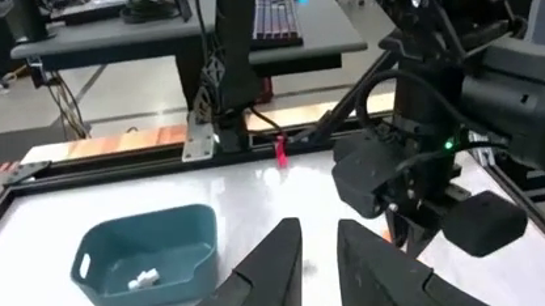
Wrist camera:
- the depth at the surface at 435,47?
a) 29.6 centimetres
b) 13.5 centimetres
- a
- If I'm looking through this camera, how far away is the surface at 254,183?
a) 63.3 centimetres
b) 18.0 centimetres
c) 33.7 centimetres
d) 9.6 centimetres
- a
- Could you work out the distance between the surface at 371,221 and the blue-grey bin seen at 148,256?
a) 28.0 centimetres
b) 46.6 centimetres
- a
- How far back from the lens is the blue-grey bin seen at 148,256?
a) 52.2 centimetres
b) 32.8 centimetres
- a
- What distance separates the surface at 168,69 from the camera?
a) 746.7 centimetres
b) 366.2 centimetres
c) 1522.5 centimetres
- b
- Could you estimate how far the surface at 402,90 is from the camera?
a) 7.3 centimetres
b) 15.8 centimetres
c) 34.1 centimetres
- c
- Need the closer of the surface at 371,221 and the surface at 308,45 to the camera.
a) the surface at 308,45
b) the surface at 371,221
- b
- Are the camera and the surface at 270,54 separated by more than 40 centimetres?
a) Yes
b) No
- a
